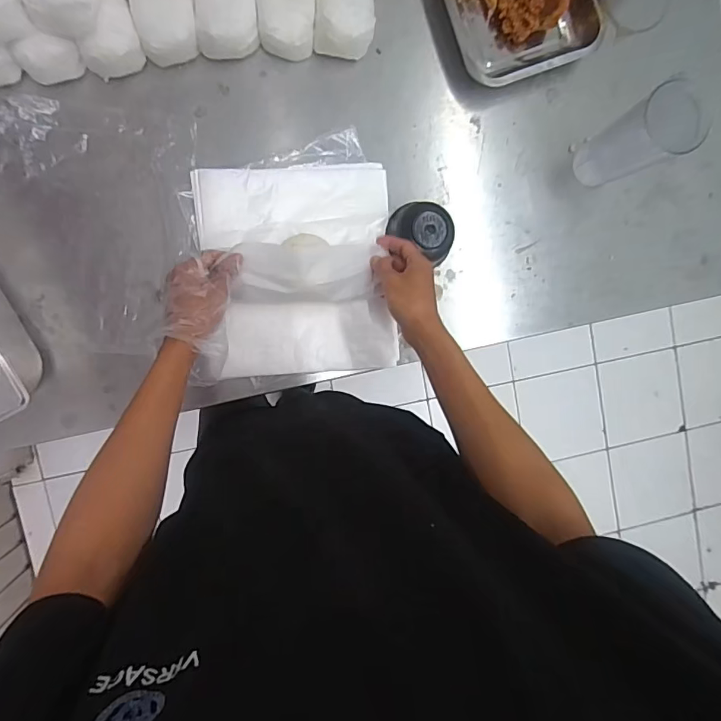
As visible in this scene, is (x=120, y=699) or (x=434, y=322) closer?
(x=120, y=699)

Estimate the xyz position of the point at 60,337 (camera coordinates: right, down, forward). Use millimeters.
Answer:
(-390, -31, 578)

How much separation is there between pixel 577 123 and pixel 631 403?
1.211 metres

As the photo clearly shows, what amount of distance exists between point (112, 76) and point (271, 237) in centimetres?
27.1

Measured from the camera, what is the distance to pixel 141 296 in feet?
1.927

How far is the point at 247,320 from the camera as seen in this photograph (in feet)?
1.972

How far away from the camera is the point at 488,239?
66.2 cm

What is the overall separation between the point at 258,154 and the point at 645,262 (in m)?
0.580

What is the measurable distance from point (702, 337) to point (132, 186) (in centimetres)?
176.4

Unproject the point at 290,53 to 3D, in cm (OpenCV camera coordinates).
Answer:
(-8.8, -37.9, 56.9)

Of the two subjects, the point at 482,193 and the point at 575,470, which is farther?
the point at 575,470

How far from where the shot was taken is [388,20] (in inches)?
24.72

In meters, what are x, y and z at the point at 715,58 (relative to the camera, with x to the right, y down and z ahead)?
(0.500, -0.428, 0.684)

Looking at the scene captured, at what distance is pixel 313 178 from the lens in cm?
61.2

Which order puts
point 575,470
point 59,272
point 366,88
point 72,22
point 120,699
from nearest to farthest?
point 120,699 → point 72,22 → point 59,272 → point 366,88 → point 575,470

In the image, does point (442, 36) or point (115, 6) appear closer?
point (115, 6)

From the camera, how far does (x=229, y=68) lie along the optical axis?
1.951 feet

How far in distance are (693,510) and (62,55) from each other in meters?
2.104

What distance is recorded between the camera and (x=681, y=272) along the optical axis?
28.37 inches

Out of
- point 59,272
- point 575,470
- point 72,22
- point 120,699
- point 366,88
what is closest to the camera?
point 120,699

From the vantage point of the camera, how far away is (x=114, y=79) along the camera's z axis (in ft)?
1.858

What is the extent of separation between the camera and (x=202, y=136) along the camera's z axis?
59.4 centimetres

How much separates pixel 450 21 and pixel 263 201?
349 millimetres
